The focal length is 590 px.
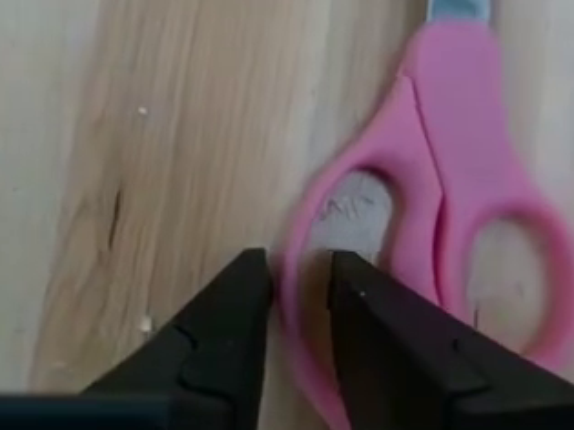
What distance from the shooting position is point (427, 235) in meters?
0.094

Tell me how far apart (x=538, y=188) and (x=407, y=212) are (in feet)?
0.065

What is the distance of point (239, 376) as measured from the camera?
0.065 meters

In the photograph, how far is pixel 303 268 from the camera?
0.094 meters

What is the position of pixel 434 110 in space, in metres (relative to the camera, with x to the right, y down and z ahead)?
(0.023, -0.016, 0.093)

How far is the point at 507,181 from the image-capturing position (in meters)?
0.092

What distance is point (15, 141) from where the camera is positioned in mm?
84

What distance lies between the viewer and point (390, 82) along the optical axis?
0.096 meters

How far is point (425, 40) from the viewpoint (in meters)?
0.091

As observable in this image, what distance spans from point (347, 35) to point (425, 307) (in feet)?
0.140

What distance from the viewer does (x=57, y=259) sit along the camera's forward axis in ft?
0.284

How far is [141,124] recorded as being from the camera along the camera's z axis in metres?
0.087

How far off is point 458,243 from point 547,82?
0.090ft

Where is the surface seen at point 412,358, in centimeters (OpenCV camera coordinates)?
(1.4, 1.6, 7.0)

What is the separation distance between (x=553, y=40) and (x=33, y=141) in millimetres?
79

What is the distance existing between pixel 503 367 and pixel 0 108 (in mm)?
74

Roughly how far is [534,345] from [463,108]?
0.125 ft

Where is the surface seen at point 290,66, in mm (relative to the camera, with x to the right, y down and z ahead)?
(0, -23, 92)
